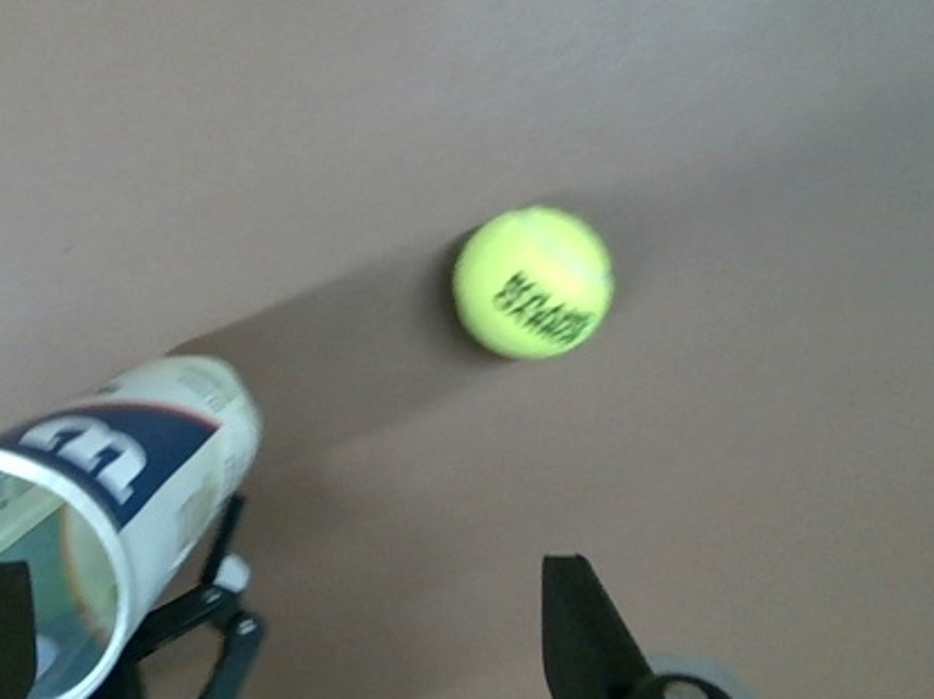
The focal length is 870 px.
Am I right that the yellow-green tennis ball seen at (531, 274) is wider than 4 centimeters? Yes.
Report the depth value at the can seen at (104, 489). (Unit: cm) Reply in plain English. In camera coordinates, the can seen at (104, 489) has a depth of 24.3 centimeters.
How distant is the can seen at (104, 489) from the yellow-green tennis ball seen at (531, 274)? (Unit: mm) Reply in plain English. The 3D distance between the yellow-green tennis ball seen at (531, 274) and the can seen at (104, 489) comes to 203 millimeters.
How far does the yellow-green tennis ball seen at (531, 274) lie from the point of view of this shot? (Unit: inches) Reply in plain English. From the lens, the yellow-green tennis ball seen at (531, 274) is about 14.6 inches away.
